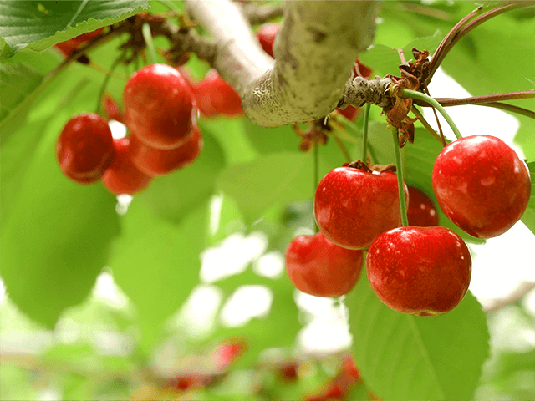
the camera and the ripe red fruit at 420,270 less than 7.1 cm apart? (Y/N)
N.
Guess how far the cluster of cherries at 418,245 is from the lens.
From where the picture was taken, the cluster of cherries at 418,245 is about 16.2 cm away.
Depth estimate for the surface at 471,183, please.
From the lens, the surface at 471,183 is about 15.2 cm away.
What is the depth value of the green stem at 399,177?
From where the picture was taken, the green stem at 399,177 is about 17.4 cm away.
Estimate the true distance between the ripe red fruit at 420,270 and the cluster of cherries at 418,245.
A string stretched from the ripe red fruit at 420,270 to the cluster of cherries at 418,245 would measure 0.6 cm.
